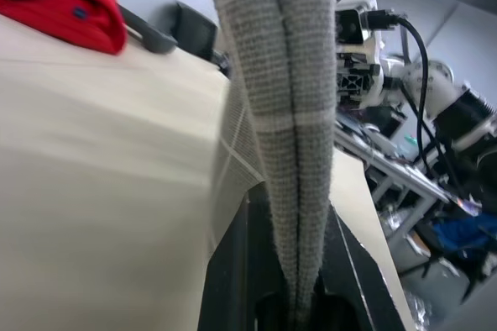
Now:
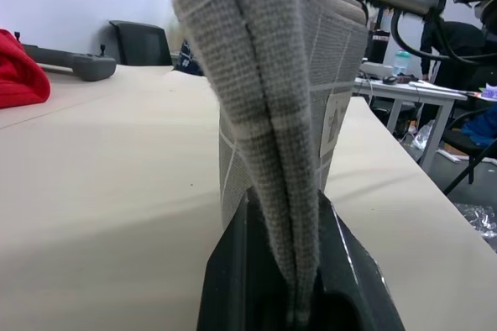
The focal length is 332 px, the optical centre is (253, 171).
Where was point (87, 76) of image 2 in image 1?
[150, 46]
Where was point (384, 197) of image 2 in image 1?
hidden
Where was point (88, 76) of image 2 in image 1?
[151, 46]
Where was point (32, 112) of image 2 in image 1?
[106, 60]
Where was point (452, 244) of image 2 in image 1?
hidden
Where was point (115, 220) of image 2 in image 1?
[169, 177]
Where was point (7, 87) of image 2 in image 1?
[96, 33]
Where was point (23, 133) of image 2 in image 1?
[101, 78]
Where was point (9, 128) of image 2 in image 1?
[90, 69]
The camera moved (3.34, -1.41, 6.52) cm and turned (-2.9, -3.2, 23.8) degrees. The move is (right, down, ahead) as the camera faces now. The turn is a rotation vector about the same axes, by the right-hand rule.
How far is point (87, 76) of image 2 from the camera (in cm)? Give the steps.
In image 1: (150, 46)
Lens distortion: small
Without the rotation = (150, 46) rotated by (2.9, 3.2, -23.8) degrees = (123, 78)
Disparity in x = 123 - 87 = 36 px
Pixels from centre = 123 - 253 = -130 px
Depth = (focal length * move right - pixels from centre * move ahead) / disparity = (332 * 3.34 - (-130) * 6.52) / 36 = (1108.88 - (-847.6)) / 36 = 1956.48 / 36 = 54.3 cm
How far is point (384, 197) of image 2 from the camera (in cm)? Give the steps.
In image 1: hidden, so can't triangulate
Depth ~ 26.4 cm
